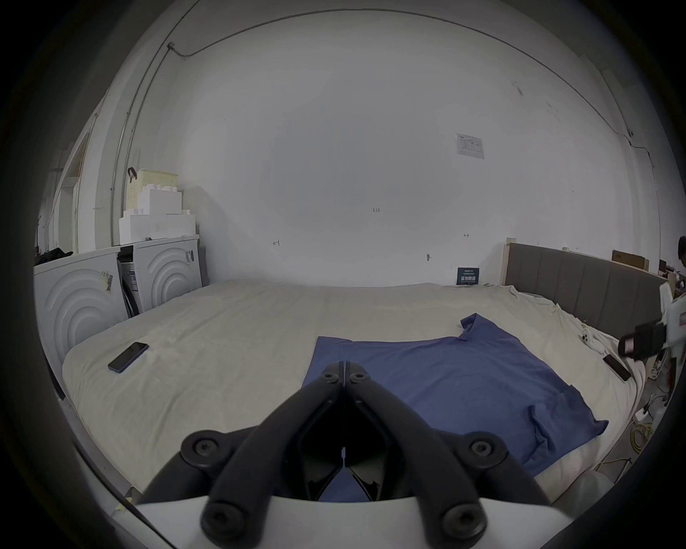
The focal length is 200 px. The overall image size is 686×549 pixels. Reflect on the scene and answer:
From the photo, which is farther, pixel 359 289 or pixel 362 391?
pixel 359 289

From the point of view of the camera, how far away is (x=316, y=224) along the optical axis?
123.4cm

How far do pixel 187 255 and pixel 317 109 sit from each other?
1310 millimetres

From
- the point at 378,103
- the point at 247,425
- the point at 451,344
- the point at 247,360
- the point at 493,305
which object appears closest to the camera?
the point at 247,425

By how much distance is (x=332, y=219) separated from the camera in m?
1.221

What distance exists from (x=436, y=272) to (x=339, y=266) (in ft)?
2.074

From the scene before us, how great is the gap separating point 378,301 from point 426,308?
0.228 meters

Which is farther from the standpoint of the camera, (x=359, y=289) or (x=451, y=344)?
(x=359, y=289)

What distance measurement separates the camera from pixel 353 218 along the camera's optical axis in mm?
1208

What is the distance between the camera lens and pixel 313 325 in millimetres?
680

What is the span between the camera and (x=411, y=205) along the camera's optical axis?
45.71 inches

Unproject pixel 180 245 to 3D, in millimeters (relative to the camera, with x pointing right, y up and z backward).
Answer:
(-1047, 195, -1022)

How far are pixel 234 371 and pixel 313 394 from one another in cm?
45.7

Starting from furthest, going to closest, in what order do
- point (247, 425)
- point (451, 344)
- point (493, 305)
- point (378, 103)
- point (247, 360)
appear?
point (378, 103) → point (493, 305) → point (451, 344) → point (247, 360) → point (247, 425)

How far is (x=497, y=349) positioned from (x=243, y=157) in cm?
172.6

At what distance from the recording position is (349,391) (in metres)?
0.082

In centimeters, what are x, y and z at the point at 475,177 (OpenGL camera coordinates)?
(88.5, 66.0, -107.1)

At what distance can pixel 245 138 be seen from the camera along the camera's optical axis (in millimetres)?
1133

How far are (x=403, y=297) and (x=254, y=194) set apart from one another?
3.751 ft

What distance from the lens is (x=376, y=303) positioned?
90.0 centimetres

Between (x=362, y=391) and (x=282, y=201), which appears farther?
(x=282, y=201)

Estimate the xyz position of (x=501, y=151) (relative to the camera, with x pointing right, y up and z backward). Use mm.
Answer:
(1151, 908, -991)

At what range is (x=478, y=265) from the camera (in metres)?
1.195
